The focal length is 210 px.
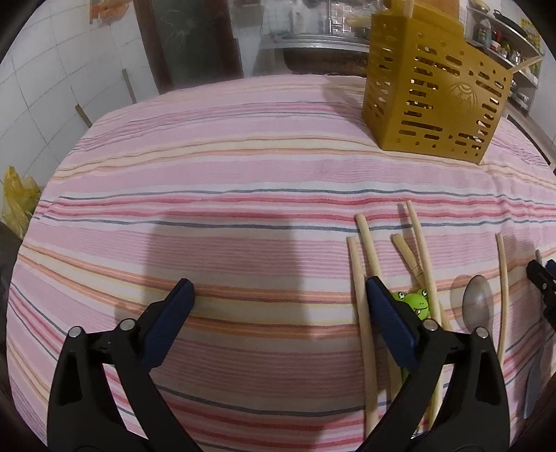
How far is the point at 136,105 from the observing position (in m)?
0.303

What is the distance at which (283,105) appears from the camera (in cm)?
22.8

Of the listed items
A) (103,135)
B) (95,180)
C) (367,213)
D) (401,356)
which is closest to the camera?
(401,356)

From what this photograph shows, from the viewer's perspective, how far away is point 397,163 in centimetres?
16.2

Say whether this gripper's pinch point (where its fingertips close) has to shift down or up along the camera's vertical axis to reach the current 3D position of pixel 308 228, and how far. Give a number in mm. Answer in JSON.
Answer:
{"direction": "up", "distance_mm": 31}

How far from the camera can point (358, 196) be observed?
14.3cm

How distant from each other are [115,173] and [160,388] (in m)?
0.212

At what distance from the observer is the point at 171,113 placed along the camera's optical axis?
0.247 m

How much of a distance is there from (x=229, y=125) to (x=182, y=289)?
17.5 cm

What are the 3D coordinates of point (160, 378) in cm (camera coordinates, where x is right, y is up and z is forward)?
(-6.4, -8.5, 8.0)

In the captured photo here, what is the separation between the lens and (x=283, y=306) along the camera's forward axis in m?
0.105

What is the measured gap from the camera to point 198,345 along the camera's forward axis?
93mm

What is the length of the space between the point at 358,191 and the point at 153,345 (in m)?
0.152

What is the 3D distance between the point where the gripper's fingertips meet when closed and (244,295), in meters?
0.027

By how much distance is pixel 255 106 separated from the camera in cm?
22.9

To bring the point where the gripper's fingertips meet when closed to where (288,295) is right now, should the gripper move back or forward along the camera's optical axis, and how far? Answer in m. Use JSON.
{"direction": "back", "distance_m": 0.022}

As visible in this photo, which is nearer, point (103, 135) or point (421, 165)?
point (421, 165)

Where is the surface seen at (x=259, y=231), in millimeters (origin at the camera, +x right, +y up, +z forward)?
(-11, -6, 132)

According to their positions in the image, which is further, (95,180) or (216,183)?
(95,180)

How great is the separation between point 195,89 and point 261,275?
341 millimetres

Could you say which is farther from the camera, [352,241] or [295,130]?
[295,130]

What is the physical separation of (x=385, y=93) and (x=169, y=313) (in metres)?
0.222

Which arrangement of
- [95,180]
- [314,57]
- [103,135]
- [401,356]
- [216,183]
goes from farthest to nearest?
1. [314,57]
2. [103,135]
3. [95,180]
4. [216,183]
5. [401,356]

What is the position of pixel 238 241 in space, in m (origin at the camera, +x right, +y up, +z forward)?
(-0.024, -0.012, 0.129)

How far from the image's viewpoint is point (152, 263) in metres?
0.122

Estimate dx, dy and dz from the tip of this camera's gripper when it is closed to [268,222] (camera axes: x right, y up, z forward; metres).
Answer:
(-0.006, 0.034, 0.005)

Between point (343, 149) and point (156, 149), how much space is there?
0.189m
